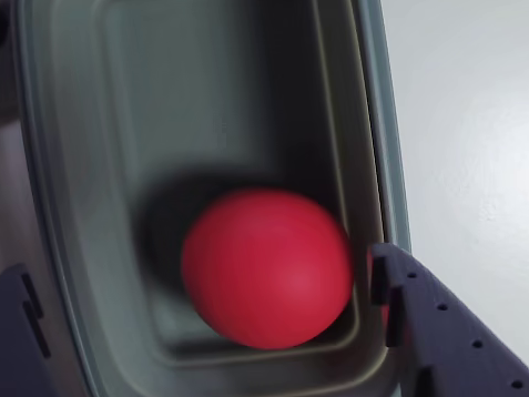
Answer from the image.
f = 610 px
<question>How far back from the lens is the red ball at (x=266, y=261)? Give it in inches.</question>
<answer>About 7.7 in</answer>
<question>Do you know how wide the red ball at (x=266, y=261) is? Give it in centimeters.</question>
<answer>About 5.9 cm</answer>
